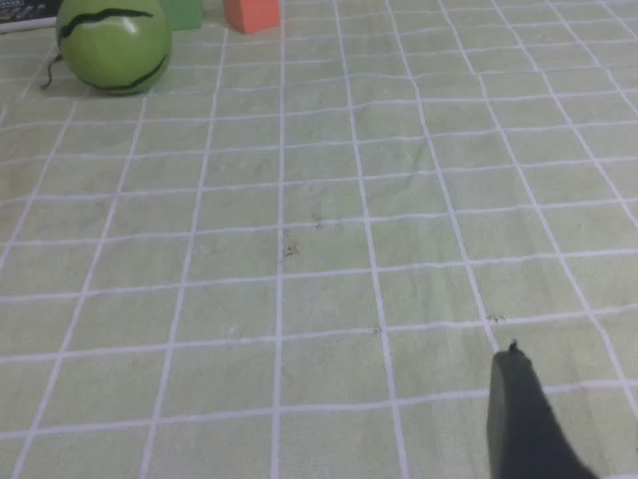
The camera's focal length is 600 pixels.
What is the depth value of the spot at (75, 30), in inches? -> 16.4 inches.
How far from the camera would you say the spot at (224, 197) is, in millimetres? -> 364 millimetres.
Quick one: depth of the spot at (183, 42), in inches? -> 20.8 inches.
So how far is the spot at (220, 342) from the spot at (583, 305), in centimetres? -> 17.3 centimetres.
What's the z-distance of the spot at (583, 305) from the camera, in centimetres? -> 28.3 centimetres.
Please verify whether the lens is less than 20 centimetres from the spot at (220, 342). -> No.
